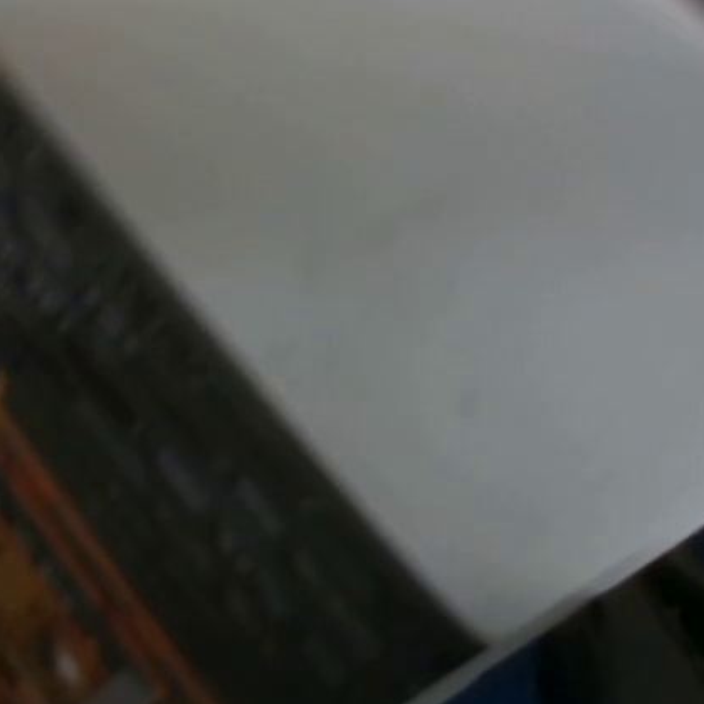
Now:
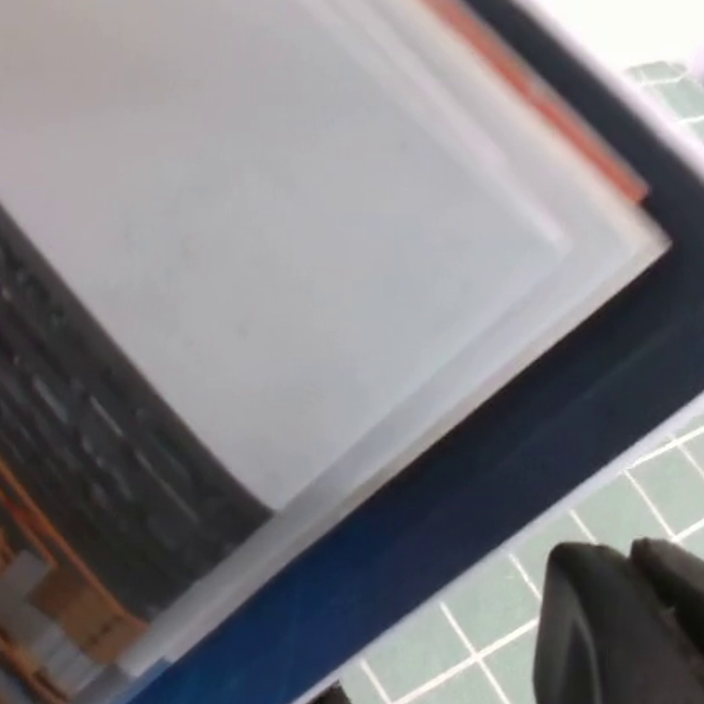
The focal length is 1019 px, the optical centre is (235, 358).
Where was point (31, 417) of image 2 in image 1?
[150, 501]
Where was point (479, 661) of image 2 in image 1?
out of view
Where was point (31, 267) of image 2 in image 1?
[169, 314]
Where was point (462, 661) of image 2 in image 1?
out of view
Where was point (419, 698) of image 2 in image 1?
out of view
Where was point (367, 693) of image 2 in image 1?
out of view
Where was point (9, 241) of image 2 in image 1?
[141, 280]
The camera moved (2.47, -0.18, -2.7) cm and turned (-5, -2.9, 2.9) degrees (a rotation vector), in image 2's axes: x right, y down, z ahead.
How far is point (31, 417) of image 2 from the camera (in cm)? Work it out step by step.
Same point in image 1: (150, 501)
Lens distortion: small
Corrected for the turn = (150, 501) rotated by (5, 2.9, -2.9) degrees = (207, 414)
Parallax in x = 207 − 31 = 176 px
Pixels from centre = 207 − 235 = -28 px
Depth = (focal length × move right − pixels from centre × move ahead) / parallax = (1019 × 2.47 − (-28) × (-2.7)) / 176 = (2516.93 − 75.6) / 176 = 2441.33 / 176 = 13.9 cm
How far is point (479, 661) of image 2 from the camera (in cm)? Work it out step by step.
Same point in image 1: out of view, so can't triangulate
Depth by eye ≈ 39.8 cm
